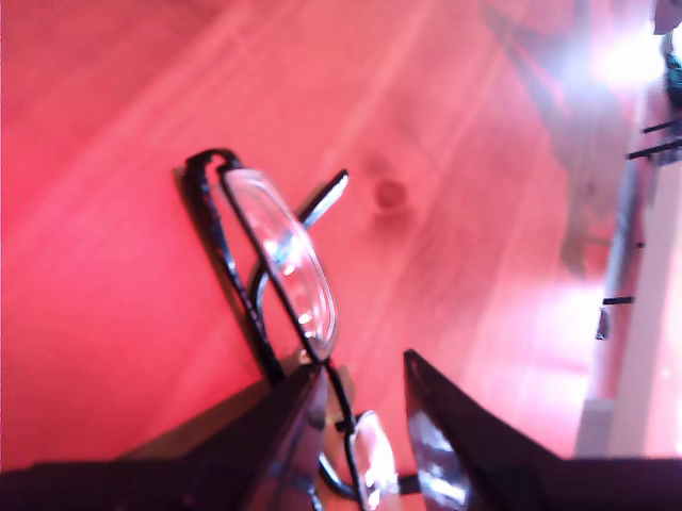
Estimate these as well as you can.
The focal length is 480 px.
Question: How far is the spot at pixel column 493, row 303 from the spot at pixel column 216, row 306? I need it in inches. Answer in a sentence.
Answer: I'd say 4.8 inches.

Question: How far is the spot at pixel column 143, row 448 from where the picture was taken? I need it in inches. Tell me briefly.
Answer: Around 4.2 inches.

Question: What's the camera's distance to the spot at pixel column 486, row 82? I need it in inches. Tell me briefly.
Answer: Around 8.7 inches.

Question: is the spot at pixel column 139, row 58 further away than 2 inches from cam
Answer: yep

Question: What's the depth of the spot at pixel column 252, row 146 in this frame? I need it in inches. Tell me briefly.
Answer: 5.3 inches, roughly.

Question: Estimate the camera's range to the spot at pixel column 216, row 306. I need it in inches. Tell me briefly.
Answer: Looks like 4.8 inches.

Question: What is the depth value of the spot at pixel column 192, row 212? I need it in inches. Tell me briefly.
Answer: Estimated at 4.8 inches.

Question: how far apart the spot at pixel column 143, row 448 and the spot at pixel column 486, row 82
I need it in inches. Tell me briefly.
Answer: Roughly 7.9 inches.

